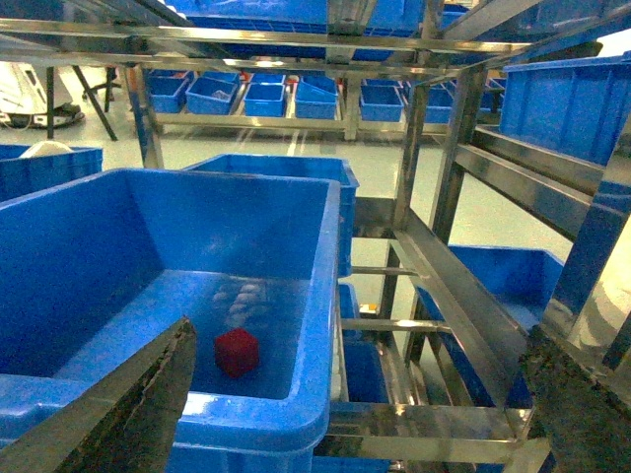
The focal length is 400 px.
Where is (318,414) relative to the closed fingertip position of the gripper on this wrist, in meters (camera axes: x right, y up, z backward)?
(-0.011, -0.050, -0.068)

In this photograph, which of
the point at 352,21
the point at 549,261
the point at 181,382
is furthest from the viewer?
the point at 549,261

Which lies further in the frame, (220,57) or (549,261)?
(549,261)

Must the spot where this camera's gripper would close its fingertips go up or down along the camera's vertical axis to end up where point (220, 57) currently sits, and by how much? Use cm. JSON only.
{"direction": "up", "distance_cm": 36.7}

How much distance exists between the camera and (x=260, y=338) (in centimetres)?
50.0

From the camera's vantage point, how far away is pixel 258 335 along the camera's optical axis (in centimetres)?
50.5

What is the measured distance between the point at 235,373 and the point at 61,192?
310mm

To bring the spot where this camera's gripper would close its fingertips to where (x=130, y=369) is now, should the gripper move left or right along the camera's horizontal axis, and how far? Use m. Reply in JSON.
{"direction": "left", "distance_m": 0.048}

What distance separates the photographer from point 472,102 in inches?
34.69

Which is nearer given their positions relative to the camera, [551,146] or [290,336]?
[290,336]

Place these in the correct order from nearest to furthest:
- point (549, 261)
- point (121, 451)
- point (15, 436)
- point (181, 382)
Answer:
point (121, 451), point (181, 382), point (15, 436), point (549, 261)

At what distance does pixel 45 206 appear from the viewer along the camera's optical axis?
1.493ft

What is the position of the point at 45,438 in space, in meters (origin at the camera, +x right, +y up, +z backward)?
(-0.045, -0.031, -0.063)

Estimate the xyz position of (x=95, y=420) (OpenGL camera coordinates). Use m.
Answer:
(-0.039, -0.029, -0.066)

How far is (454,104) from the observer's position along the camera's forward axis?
92.2cm

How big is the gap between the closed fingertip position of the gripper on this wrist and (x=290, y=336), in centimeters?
42.0

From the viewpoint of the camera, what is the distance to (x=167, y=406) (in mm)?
84

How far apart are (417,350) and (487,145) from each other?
27.34 inches

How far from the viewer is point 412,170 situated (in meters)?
1.00

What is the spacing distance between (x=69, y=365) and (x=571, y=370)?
1.622 feet

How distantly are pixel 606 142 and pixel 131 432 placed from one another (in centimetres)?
78.8

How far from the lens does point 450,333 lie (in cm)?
64.2

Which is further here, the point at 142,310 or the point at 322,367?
the point at 142,310

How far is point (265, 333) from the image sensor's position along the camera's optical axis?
1.674 ft

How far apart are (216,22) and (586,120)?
2.125 feet

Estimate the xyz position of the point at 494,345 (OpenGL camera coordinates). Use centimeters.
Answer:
(22.8, -13.4, -52.7)

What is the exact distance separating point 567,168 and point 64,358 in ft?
2.34
